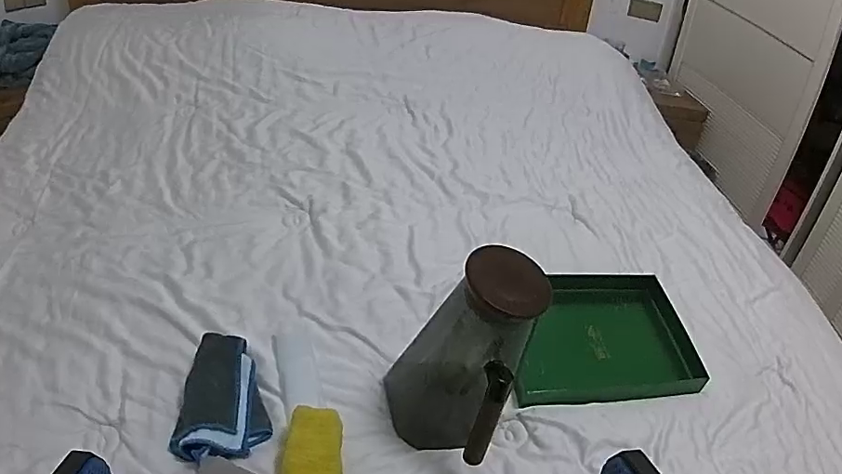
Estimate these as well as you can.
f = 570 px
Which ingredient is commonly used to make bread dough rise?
Yeast
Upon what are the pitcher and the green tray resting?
The white bedspread
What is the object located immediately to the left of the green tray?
It is a dark, translucent pitcher with a brown lid and a handle.
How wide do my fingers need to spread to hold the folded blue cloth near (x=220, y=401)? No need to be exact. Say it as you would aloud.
ten centimetres
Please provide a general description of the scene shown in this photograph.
The photograph shows a bedroom with a bed covered by a wrinkled white bedspread. Several items rest on it, including folded cloths, a dark pitcher with a brown lid and a shallow green tray. Pale cabinet doors and a wooden bedside table are visible on the right.
